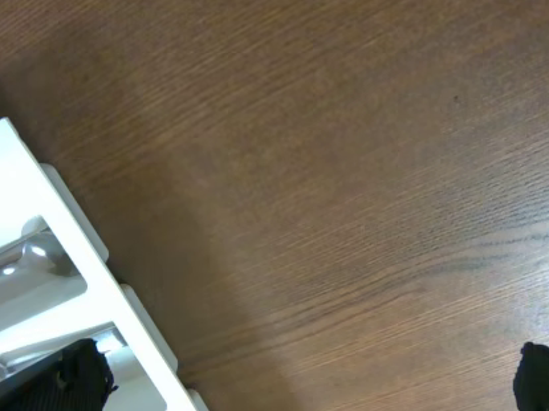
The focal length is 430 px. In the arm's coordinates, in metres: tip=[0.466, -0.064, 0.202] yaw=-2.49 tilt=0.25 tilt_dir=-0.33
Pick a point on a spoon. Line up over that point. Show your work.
Spoon: at (43, 257)
Spot straight below the gripper: (352, 189)
Error right in the picture ≈ -0.247 m
Error up in the picture ≈ -0.065 m
Picture right, in the arm's axes = (cos(yaw), sin(yaw)) = (cos(-2.49), sin(-2.49)) = (-0.795, -0.606)
Picture up, in the arm's axes = (-sin(yaw), cos(yaw)) = (0.606, -0.795)
Move = error right × picture right + error up × picture up = -0.247 × (-0.795, -0.606) + (-0.065) × (0.606, -0.795) = (0.157, 0.201) m
Goal = tip + move = (0.466, -0.064) + (0.157, 0.201) = (0.623, 0.137) m
Length of the move = √(0.157² + 0.201²) = 0.255 m
Lined up already (within 0.02 m)? 0.255 ≥ 0.02, so no
